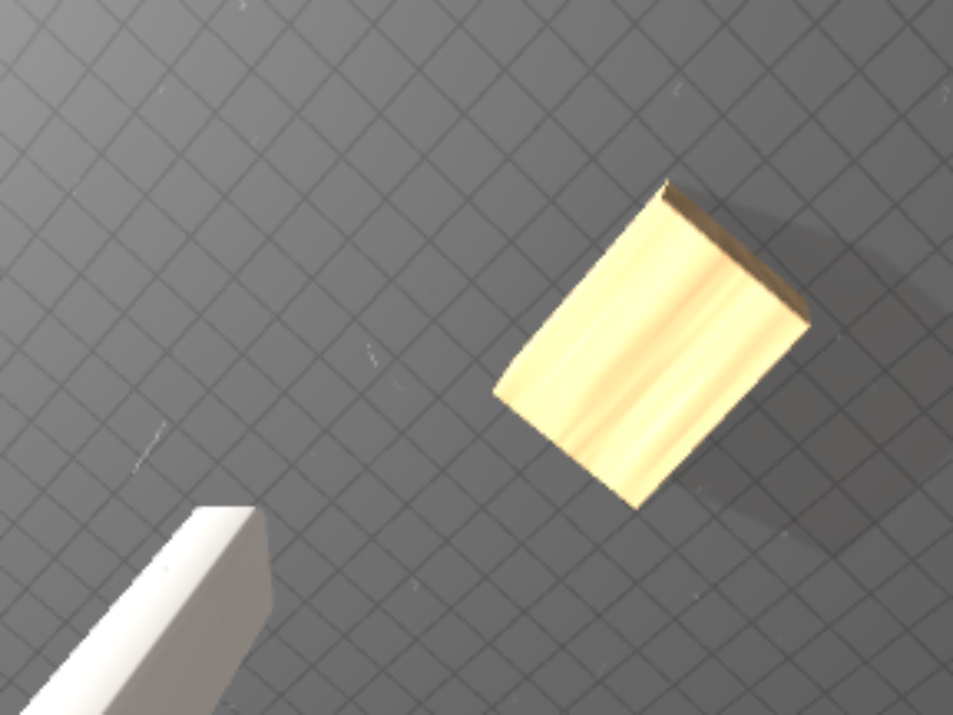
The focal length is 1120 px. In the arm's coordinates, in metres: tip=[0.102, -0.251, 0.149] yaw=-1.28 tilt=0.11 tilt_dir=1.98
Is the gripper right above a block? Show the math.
Block: at (653, 345)
Spot straight below the gripper: (671, 314)
Gap right in the picture ≈ -0.004 m
Gap up in the picture ≈ -0.008 m
Picture right, in the arm's axes = (cos(yaw), sin(yaw)) = (cos(-1.28), sin(-1.28)) = (0.287, -0.958)
Picture up, in the arm's axes = (-sin(yaw), cos(yaw)) = (0.958, 0.287)
Move = gap right · picture right + gap up · picture up = -0.004 · (0.287, -0.958) + (-0.008) · (0.958, 0.287) = (-0.009, 0.002) m
New position = tip + move = (0.102, -0.251) + (-0.009, 0.002) = (0.093, -0.249) m
Distance to move = √((-0.009)² + 0.002²) = 0.009 m
Lined up (within 0.02 m)? 0.009 < 0.02, so yes
